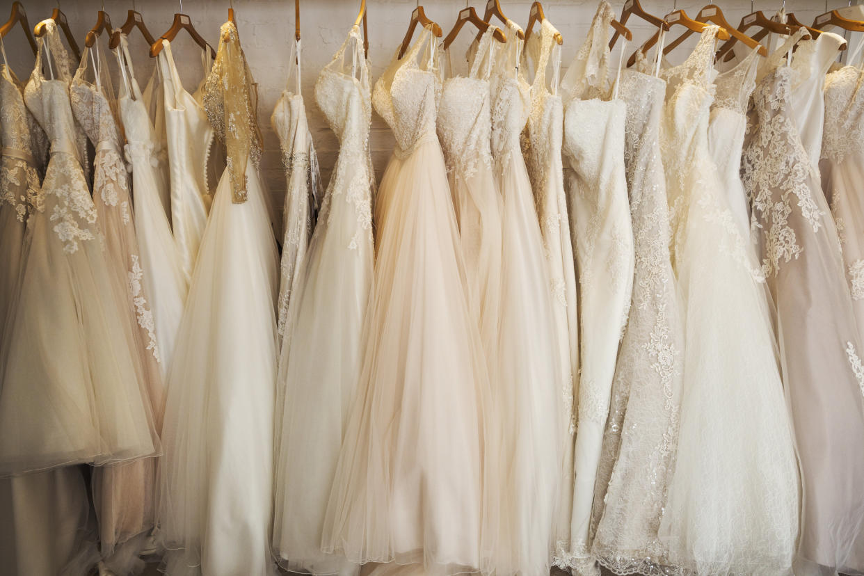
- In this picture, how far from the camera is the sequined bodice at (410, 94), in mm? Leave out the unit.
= 1672
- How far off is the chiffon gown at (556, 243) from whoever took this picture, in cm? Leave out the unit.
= 169
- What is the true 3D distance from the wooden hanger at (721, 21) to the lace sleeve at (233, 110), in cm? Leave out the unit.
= 150
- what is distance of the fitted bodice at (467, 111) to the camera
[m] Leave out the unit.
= 1.68
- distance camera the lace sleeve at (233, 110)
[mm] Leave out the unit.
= 1682
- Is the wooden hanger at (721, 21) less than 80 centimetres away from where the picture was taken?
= no
